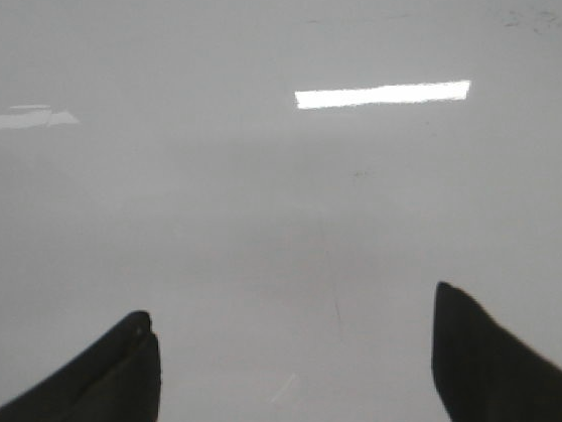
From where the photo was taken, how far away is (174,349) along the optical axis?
37.4 centimetres

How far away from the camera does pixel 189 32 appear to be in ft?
1.077

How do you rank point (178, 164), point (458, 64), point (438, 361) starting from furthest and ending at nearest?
point (178, 164), point (458, 64), point (438, 361)

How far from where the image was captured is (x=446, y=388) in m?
0.108

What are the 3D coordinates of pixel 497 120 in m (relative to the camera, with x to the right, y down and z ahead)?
(0.136, -0.057, 0.312)

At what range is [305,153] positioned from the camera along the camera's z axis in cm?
33.1

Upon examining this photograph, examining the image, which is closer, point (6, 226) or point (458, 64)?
point (458, 64)

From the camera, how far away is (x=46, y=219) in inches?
14.50

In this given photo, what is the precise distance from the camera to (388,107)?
0.318 m

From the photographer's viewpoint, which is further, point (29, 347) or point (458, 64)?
point (29, 347)

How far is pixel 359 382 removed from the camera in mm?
364

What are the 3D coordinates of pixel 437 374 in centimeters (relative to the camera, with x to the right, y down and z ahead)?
(3.6, 3.7, 11.4)

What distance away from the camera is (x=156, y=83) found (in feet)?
1.110

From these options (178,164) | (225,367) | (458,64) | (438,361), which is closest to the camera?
(438,361)

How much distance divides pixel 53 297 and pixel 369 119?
0.266 metres

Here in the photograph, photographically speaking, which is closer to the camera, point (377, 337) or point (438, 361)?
point (438, 361)

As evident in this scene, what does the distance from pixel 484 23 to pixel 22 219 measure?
343 millimetres

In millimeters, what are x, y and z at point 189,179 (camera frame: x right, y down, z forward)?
(-64, -22, 347)

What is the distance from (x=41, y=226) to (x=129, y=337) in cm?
30.8

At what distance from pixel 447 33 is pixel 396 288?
0.552 ft

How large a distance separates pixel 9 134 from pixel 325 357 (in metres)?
0.278

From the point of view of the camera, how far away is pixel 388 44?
31.1 cm

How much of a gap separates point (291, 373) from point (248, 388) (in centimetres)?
3.5
